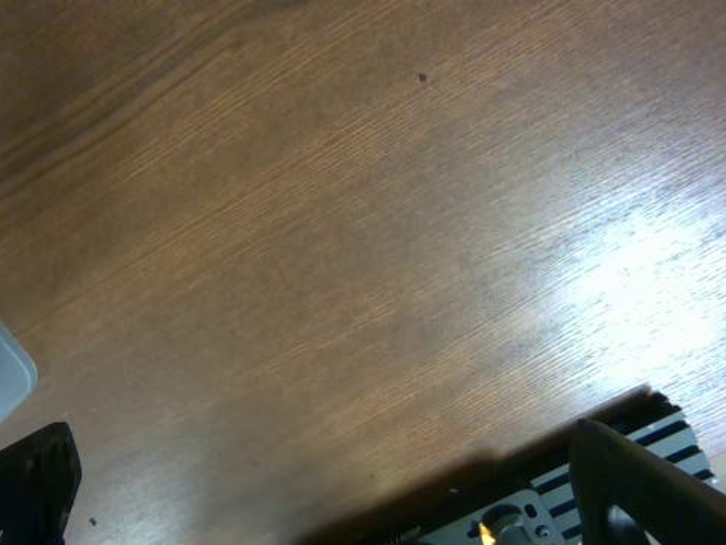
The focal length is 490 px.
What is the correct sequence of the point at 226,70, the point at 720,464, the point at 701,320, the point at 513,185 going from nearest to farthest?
the point at 226,70 → the point at 513,185 → the point at 701,320 → the point at 720,464

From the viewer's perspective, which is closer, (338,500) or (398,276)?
(398,276)

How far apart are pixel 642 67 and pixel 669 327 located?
157 millimetres

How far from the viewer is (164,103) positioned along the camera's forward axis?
27.7 cm

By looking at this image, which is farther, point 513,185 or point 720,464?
point 720,464

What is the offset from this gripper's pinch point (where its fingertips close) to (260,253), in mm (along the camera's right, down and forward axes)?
(-54, -46, 206)

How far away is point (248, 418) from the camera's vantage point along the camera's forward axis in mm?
325

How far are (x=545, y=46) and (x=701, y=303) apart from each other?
183mm

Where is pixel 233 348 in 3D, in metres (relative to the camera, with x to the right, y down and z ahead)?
(-0.085, 0.050, 0.314)

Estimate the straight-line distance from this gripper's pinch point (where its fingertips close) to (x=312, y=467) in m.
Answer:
0.262

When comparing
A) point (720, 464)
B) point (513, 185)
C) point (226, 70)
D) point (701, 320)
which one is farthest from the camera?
point (720, 464)

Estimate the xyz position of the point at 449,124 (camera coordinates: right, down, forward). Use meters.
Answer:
(0.049, -0.085, 0.290)

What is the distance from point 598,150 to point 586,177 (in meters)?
0.016

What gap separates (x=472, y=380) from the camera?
1.071 ft

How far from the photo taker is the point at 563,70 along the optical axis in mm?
286

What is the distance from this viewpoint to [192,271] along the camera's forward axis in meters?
0.301

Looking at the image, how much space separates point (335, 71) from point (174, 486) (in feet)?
0.971

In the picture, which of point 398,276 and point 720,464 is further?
point 720,464

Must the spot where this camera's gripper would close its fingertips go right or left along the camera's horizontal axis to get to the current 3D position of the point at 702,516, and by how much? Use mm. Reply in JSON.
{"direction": "right", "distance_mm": 54}

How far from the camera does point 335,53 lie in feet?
0.910

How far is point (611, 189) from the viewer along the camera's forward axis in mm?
303

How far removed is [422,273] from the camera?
0.309 meters

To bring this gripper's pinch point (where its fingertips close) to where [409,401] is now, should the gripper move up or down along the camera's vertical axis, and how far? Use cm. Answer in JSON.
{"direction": "down", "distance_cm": 5.0}

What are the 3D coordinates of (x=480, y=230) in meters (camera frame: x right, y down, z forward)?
(0.070, -0.025, 0.305)

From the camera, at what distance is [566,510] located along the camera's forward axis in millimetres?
320

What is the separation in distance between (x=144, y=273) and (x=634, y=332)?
1.019 ft

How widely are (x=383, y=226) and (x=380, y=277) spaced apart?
0.105 ft
